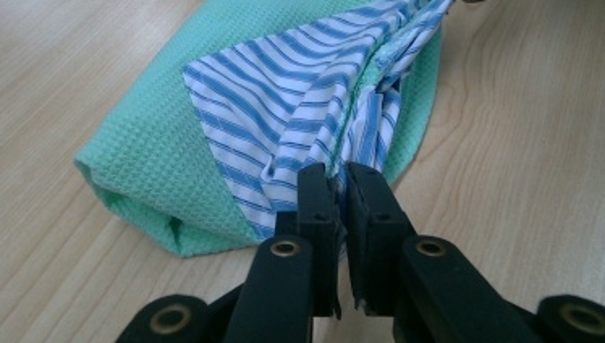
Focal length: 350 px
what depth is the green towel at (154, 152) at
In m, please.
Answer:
0.118
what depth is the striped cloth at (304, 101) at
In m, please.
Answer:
0.134
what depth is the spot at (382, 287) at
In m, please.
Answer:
0.078
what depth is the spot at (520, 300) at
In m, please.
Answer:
0.121
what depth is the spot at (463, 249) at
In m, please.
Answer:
0.130
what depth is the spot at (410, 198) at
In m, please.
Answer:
0.141
